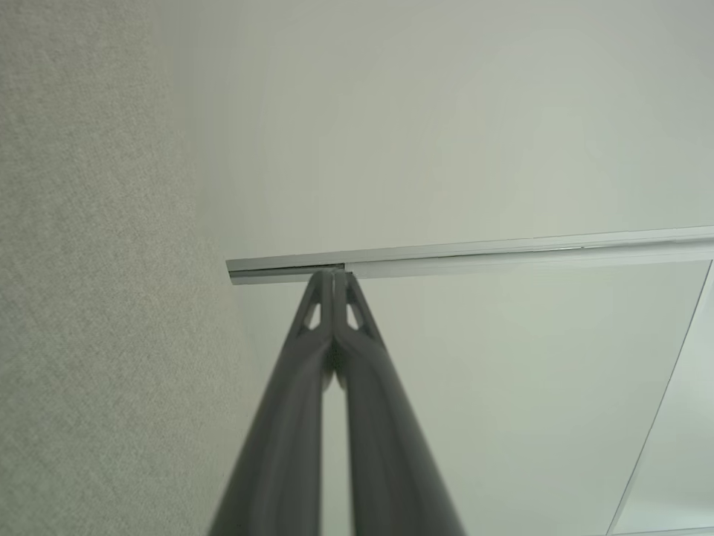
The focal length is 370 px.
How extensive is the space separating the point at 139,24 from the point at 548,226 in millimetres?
721

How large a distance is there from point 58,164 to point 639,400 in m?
1.197

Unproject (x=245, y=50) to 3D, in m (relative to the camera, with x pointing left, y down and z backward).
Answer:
(0.181, -0.354, -0.567)

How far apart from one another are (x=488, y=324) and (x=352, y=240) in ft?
1.208

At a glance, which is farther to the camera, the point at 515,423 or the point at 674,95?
the point at 515,423

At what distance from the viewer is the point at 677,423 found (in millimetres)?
943

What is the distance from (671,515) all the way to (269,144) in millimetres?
1577

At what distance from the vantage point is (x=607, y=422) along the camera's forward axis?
95.7cm

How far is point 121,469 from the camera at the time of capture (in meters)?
0.211

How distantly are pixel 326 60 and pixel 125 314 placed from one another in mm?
520

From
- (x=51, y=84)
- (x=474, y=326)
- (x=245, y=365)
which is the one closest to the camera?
(x=51, y=84)

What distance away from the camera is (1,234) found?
0.148 m

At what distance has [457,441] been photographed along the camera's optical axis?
1010 millimetres

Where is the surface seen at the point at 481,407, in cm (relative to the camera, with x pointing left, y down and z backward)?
(-31.8, 35.5, -94.8)

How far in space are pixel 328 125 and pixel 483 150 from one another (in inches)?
10.99

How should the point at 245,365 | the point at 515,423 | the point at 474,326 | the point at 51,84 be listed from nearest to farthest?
the point at 51,84 < the point at 245,365 < the point at 474,326 < the point at 515,423

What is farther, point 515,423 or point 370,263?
point 515,423

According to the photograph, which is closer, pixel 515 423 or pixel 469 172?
pixel 469 172

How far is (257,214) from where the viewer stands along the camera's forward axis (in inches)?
27.55

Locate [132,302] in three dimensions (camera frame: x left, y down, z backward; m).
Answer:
(0.147, 0.023, -0.231)

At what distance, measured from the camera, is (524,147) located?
651 mm

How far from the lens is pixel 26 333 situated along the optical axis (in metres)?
0.157

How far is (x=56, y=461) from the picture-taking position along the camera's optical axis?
0.168m
